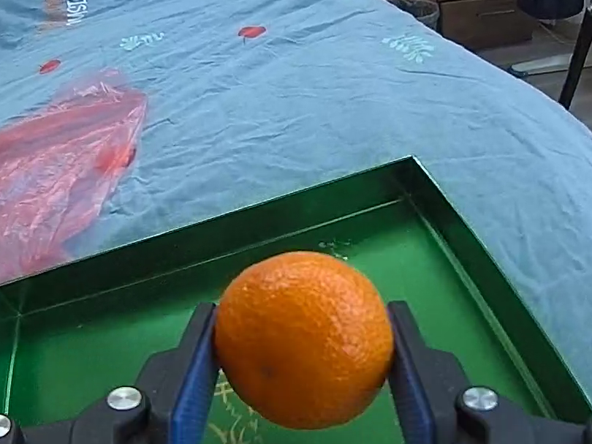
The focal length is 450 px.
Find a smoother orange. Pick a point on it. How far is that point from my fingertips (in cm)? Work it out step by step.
Where the fingertips would meet: pixel (304, 320), depth ≈ 12.9 cm
Smoother orange: pixel (303, 327), depth ≈ 9.3 cm
Ahead = object depth - fingertip depth = 9.3 - 12.9 = -3.6 cm
Right of the fingertips ≈ 0.0 cm
Down from the fingertips ≈ -0.9 cm
Total distance = sqrt(ahead^2 + right^2 + down^2) = sqrt((-3.6)^2 + 0.0^2 + (-0.9)^2) = 3.7 cm
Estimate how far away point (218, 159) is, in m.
0.362
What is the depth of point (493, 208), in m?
0.269
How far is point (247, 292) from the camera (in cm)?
10.2
